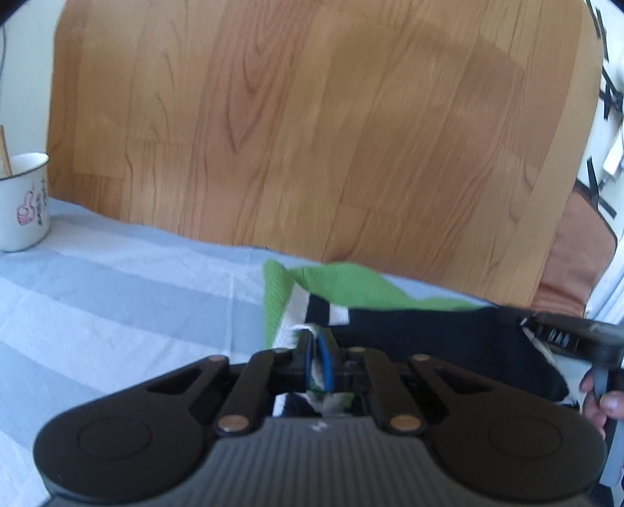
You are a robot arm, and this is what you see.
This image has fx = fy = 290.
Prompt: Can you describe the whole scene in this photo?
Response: A black and grey gripper is in the foreground, in front of a green, navy and white fabric item on a blue and white striped cloth. A large wooden panel rises behind it, with a white cup at the left edge. At the right, a person's fingers are visible near a dark tool-like object.

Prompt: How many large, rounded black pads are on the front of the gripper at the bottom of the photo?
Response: Two

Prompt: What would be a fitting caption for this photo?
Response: A gripper reaches toward a knitted fabric item lying on a striped cloth.

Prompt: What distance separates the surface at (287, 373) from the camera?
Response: 9.3 cm

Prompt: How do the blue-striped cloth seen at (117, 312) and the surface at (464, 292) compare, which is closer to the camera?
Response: The blue-striped cloth seen at (117, 312)

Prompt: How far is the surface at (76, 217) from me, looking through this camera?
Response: 26.5 cm

